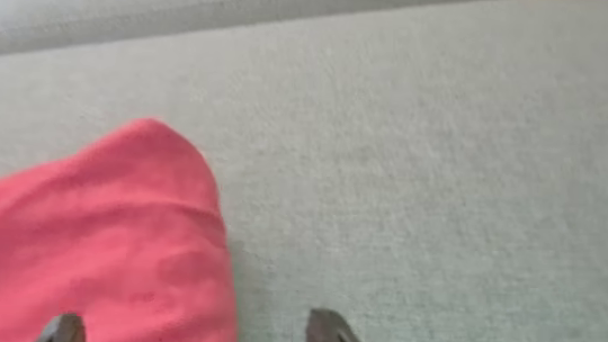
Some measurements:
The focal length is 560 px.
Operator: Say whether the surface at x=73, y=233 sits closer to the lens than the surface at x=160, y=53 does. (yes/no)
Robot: yes
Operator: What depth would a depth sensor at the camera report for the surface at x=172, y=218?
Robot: 0.148 metres
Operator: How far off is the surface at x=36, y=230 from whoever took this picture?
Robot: 0.144 metres
